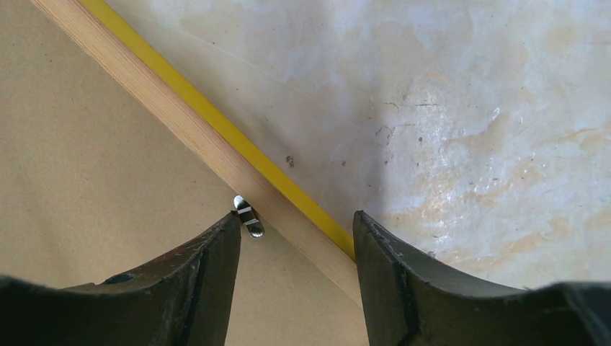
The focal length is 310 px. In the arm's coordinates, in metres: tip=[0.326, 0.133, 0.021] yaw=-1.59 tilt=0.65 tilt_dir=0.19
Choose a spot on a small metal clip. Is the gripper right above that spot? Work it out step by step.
Small metal clip: at (247, 214)
Going straight down, the gripper lands at: (297, 218)
Offset right in the image ≈ -0.024 m
Offset up in the image ≈ 0.001 m
Image right, in the arm's axes = (cos(yaw), sin(yaw)) = (cos(-1.59), sin(-1.59)) = (-0.019, -1.000)
Image up, in the arm's axes = (-sin(yaw), cos(yaw)) = (1.000, -0.019)
Move = offset right · image right + offset up · image up = -0.024 · (-0.019, -1.000) + 0.001 · (1.000, -0.019) = (0.001, 0.024) m
Target = tip + move = (0.326, 0.133) + (0.001, 0.024) = (0.327, 0.157) m
Distance to move = √(0.001² + 0.024²) = 0.024 m
Lined up (within 0.02 m)? 0.024 ≥ 0.02, so no
